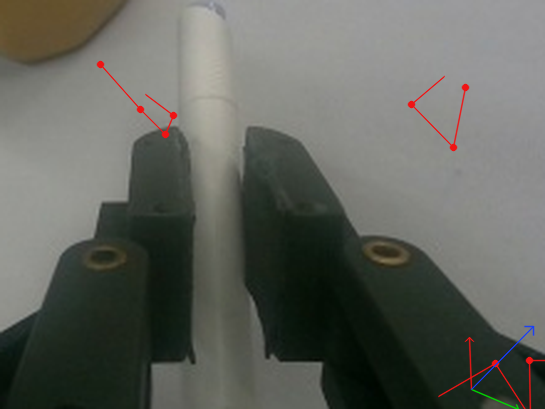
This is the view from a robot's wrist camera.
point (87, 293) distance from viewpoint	62 mm
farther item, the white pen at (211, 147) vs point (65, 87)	point (65, 87)
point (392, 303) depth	66 mm
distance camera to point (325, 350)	81 mm
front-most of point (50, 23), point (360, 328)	point (360, 328)
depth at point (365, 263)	73 mm
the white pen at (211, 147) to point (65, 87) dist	92 mm
